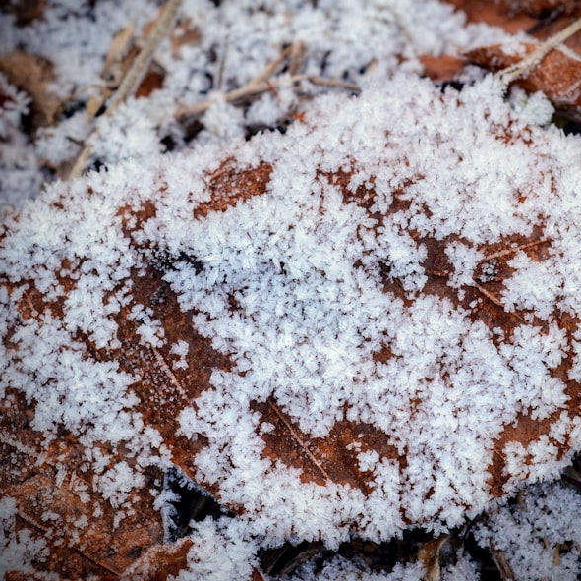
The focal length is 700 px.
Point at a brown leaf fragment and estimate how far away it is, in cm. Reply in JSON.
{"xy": [576, 90], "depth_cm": 8.6}
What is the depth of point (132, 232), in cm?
7.6
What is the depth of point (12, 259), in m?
0.077
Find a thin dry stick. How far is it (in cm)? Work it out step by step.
Position in the image: (261, 88)
Endpoints: (177, 110), (356, 85)
Size in pixels = √((356 - 177)² + (110 - 85)²) = 181 px
True size ≈ 2.5 cm
Distance from the camera = focal length × true size / size in pixels = 700 × 2.5 / 181 = 9.7 cm
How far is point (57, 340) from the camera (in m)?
0.075
